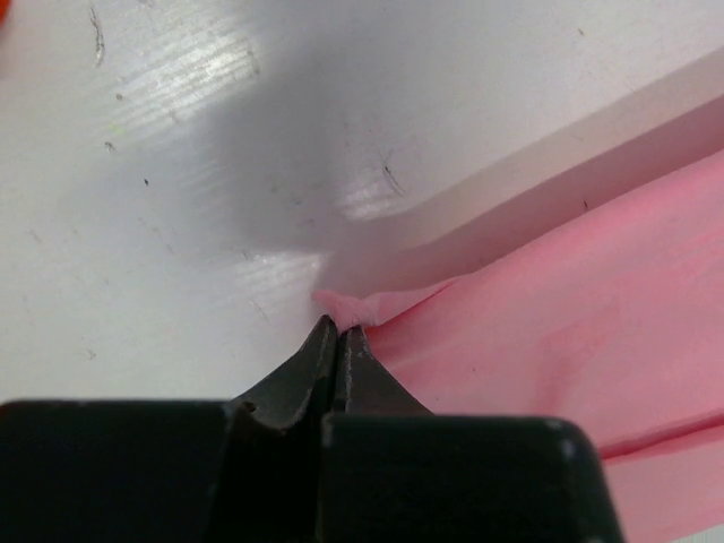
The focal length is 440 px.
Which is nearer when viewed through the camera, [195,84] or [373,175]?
[195,84]

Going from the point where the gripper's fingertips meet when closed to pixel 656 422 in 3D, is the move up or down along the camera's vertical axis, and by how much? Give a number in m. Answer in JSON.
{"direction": "down", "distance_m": 0.068}

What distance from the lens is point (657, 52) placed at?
158 mm

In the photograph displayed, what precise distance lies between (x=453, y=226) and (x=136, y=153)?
0.119 metres

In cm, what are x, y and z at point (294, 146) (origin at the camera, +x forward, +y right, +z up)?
(15.5, -2.3, 4.5)

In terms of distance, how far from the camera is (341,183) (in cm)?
16.4

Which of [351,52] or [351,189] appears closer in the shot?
[351,52]

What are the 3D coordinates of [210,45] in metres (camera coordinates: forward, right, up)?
(0.138, -0.047, 0.072)

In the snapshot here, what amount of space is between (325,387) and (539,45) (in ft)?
0.452

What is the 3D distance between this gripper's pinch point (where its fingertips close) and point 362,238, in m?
0.042

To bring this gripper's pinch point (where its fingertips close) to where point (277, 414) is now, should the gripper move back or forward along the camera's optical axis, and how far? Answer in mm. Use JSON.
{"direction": "back", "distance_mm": 79}

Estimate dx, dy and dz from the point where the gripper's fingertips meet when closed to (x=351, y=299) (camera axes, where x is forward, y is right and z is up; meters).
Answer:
(0.035, 0.002, 0.007)

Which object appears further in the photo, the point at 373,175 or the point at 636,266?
the point at 636,266

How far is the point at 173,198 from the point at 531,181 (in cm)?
13.6

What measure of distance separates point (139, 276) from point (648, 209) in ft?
0.680

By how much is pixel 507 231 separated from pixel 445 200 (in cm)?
3.2

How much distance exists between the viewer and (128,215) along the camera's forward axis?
158mm

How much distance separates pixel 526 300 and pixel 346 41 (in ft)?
0.425

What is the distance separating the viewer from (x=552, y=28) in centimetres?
14.9

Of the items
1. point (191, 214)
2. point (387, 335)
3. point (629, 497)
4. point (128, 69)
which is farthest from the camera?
point (629, 497)

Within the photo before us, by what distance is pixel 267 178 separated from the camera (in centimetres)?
15.9

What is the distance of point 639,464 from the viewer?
273 millimetres

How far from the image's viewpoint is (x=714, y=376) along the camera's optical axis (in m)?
0.238

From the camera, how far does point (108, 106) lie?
141mm

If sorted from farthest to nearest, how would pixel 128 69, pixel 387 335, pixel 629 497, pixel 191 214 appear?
pixel 629 497 → pixel 387 335 → pixel 191 214 → pixel 128 69

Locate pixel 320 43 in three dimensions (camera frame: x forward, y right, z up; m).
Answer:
(0.142, -0.013, 0.074)

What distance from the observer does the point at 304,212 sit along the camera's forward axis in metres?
0.167
